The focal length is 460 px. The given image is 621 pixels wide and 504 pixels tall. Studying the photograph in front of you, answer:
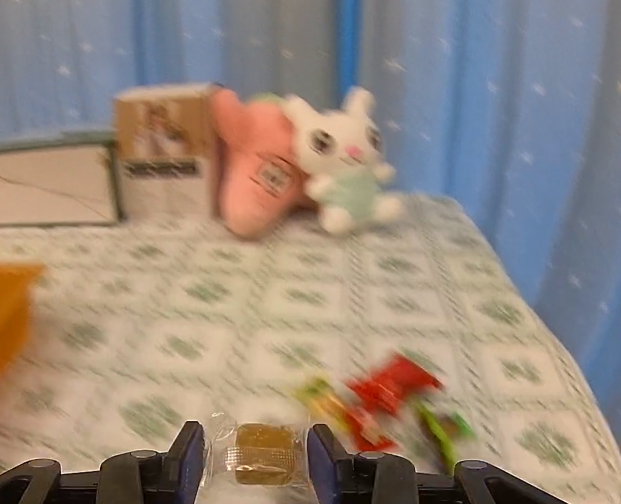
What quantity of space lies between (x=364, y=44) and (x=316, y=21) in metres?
0.08

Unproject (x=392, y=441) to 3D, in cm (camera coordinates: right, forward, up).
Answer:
(5.9, 30.2, -12.9)

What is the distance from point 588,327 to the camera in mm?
801

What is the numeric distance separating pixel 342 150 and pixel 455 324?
0.26 m

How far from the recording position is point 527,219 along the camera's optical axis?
32.09 inches

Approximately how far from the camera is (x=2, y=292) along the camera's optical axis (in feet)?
1.27

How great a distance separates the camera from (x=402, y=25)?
68.1 cm

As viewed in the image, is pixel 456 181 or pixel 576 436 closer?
pixel 576 436

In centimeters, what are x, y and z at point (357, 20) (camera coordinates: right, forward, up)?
(8.5, 70.3, 38.2)

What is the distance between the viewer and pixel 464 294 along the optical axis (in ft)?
1.59

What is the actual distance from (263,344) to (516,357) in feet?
0.77

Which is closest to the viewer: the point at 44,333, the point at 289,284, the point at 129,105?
the point at 44,333

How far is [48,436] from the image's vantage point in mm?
285

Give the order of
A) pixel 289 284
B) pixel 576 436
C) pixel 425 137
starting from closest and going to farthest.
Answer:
1. pixel 576 436
2. pixel 289 284
3. pixel 425 137

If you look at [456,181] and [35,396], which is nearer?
[35,396]

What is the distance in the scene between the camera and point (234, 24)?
2.637 feet

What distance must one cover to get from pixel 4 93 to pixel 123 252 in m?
0.87

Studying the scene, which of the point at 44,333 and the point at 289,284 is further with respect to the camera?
the point at 289,284

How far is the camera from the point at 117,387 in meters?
0.34

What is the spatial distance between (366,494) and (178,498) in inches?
1.53

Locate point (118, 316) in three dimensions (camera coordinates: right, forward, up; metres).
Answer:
(-0.187, 0.427, -0.060)

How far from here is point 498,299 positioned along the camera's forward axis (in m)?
0.48

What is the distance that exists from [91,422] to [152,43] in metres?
0.85
